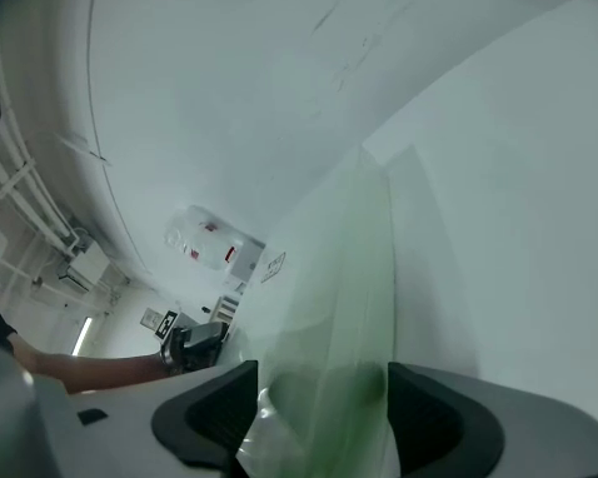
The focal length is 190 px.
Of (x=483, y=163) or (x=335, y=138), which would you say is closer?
(x=483, y=163)

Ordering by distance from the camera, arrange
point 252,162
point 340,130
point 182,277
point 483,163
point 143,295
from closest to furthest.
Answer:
point 483,163
point 340,130
point 252,162
point 182,277
point 143,295

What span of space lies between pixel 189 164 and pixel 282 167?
1.696 feet

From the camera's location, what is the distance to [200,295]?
2883 millimetres

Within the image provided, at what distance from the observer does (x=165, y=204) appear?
4.071 ft

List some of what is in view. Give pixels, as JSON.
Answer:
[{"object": "translucent green sheet", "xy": [333, 349]}]

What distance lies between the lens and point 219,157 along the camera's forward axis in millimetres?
851

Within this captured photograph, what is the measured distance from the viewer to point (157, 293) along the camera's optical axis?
426.8cm

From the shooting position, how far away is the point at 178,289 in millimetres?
3068

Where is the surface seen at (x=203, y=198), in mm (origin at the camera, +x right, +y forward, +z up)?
(-573, 1098, 253)

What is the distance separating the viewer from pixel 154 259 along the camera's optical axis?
87.85 inches

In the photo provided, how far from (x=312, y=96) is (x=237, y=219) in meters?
0.81

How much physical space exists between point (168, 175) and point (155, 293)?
477.9 cm

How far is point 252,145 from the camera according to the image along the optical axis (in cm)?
76.8

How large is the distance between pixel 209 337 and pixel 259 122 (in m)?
0.73

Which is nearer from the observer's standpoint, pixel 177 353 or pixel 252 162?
pixel 177 353

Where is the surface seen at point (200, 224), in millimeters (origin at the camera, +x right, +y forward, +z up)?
(-634, 1181, 105)

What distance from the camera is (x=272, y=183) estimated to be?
893 mm
